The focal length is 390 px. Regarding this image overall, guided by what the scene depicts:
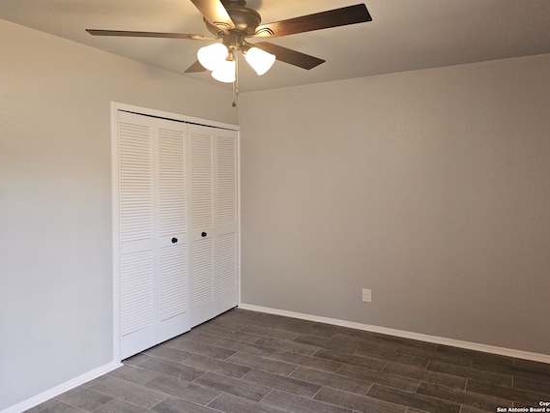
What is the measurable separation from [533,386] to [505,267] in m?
0.91

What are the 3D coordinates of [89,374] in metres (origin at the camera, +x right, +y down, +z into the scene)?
(-1.37, 1.24, 2.88)

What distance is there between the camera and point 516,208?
3.21 meters

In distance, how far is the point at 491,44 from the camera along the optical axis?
2.84 m

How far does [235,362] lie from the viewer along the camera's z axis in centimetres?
316

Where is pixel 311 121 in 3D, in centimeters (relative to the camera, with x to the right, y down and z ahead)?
(37, -87, 402)

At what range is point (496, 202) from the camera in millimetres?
3275

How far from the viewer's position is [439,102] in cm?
344

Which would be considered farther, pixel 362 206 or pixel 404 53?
pixel 362 206

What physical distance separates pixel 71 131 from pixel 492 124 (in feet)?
10.7

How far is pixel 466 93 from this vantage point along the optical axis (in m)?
3.34

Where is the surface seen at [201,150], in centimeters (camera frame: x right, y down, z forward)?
(-73, -56, 390)

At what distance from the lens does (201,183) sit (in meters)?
3.93

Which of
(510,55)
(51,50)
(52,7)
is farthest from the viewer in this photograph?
(510,55)

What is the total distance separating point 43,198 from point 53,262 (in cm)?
44

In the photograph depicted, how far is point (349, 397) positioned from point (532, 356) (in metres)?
1.66

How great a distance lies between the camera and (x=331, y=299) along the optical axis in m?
4.01

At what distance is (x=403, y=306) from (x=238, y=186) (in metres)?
2.14

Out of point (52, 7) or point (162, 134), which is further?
point (162, 134)

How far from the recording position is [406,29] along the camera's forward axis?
8.34 feet

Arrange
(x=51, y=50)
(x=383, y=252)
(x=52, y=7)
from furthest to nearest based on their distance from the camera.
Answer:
(x=383, y=252), (x=51, y=50), (x=52, y=7)

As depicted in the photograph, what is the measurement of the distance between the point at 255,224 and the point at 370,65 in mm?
2044

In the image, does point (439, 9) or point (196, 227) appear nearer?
point (439, 9)
